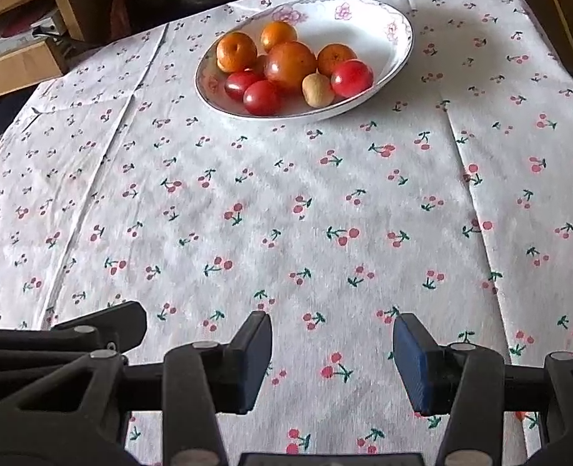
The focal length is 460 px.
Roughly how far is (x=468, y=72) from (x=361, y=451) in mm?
290

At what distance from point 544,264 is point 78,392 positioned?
0.767ft

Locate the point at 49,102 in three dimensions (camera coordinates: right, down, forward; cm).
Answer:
(-28.4, -14.9, 48.6)

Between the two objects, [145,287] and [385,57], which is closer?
[145,287]

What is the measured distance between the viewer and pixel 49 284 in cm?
31.6

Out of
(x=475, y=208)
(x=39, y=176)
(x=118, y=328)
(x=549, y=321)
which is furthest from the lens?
(x=39, y=176)

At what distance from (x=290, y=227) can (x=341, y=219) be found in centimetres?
3.2

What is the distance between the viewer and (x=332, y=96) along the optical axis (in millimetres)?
330

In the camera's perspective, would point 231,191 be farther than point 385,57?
No

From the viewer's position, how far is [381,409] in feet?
0.692

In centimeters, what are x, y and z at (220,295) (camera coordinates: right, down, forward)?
(-3.9, 3.7, 27.5)

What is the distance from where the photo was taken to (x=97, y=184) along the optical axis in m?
0.370

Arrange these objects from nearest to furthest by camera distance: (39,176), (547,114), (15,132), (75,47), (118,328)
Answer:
1. (118,328)
2. (547,114)
3. (39,176)
4. (15,132)
5. (75,47)

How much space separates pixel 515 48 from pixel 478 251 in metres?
0.212

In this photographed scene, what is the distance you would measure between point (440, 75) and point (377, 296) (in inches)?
7.87

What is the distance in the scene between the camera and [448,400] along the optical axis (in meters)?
0.095

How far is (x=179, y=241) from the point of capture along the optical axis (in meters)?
0.308

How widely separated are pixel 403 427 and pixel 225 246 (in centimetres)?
15.6

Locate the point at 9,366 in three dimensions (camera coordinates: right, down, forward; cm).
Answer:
(-7.6, 3.7, 10.8)

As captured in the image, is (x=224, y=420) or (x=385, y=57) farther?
(x=385, y=57)

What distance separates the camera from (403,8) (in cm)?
41.8

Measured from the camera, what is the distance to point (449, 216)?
0.264 m

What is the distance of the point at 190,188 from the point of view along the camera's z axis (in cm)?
33.9
